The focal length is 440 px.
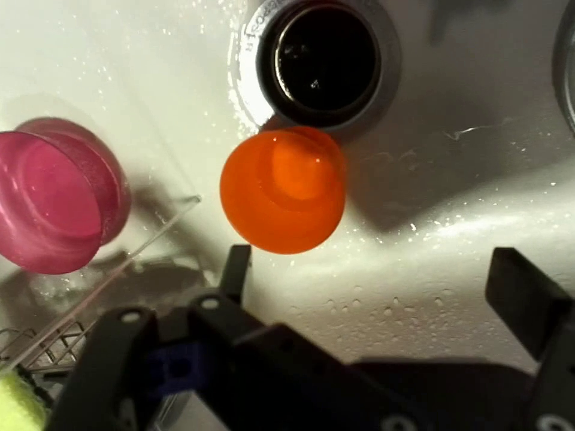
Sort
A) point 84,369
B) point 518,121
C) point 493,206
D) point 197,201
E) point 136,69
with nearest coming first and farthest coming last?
point 84,369
point 518,121
point 493,206
point 136,69
point 197,201

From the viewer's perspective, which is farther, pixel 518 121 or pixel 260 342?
pixel 518 121

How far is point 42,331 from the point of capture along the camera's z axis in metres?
0.429

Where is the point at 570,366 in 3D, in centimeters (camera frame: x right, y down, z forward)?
(5.5, 2.9, 8.6)

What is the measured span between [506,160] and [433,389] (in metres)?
0.256

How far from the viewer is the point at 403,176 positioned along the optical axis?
324mm

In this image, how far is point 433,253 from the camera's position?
0.329 metres

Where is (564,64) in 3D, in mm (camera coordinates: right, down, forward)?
(169, -92, 268)

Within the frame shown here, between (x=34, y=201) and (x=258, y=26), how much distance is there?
10.03 inches

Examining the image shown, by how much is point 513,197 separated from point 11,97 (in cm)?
39.7

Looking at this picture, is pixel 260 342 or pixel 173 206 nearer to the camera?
pixel 260 342

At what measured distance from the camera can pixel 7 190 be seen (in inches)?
15.04

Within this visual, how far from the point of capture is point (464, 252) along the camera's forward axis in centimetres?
32.1

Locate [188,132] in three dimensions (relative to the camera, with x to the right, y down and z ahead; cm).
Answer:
(-7.9, -6.6, 34.9)

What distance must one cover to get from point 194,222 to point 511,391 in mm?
318

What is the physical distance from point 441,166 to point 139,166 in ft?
0.791

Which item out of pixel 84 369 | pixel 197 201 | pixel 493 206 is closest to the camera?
pixel 84 369

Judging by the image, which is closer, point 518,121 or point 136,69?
point 518,121

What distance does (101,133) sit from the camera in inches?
14.26

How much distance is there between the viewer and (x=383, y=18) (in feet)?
0.948

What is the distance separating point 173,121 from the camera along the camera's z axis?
34.8cm

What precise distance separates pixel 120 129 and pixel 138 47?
0.223ft

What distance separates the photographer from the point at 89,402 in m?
0.082
